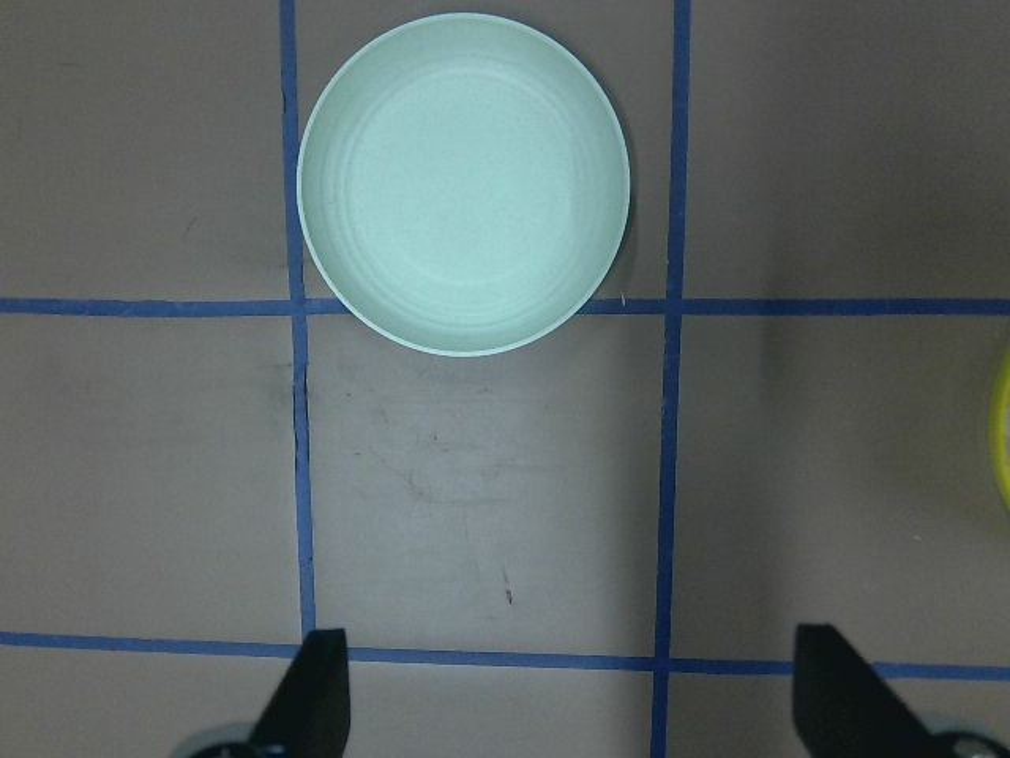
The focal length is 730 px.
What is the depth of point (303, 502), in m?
0.495
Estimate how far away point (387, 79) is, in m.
0.444
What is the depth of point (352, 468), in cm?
48.9
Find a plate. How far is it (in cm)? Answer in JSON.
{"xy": [464, 174], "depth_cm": 45.5}
